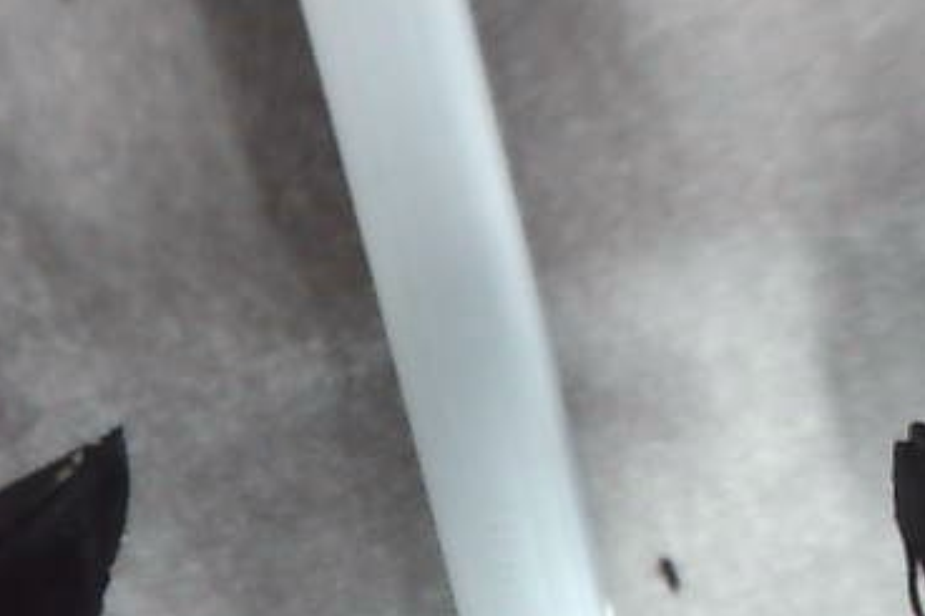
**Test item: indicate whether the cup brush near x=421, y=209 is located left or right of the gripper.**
left

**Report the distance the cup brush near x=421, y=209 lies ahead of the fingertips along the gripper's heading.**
~2.6 centimeters

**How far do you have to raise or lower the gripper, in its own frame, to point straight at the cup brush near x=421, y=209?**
2.5 centimeters up

